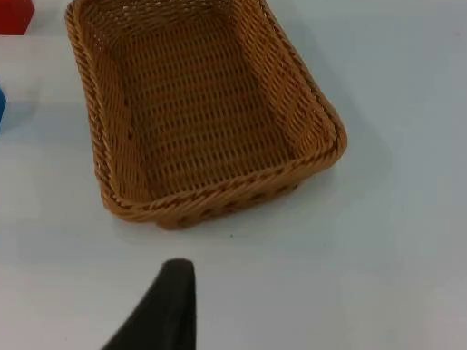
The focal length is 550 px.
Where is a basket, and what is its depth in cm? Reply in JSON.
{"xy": [228, 187], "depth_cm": 40.3}
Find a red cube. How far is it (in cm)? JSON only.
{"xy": [0, 4], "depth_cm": 59.3}
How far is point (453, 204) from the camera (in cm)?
45.8
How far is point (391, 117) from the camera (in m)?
0.521
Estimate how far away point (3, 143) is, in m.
0.525
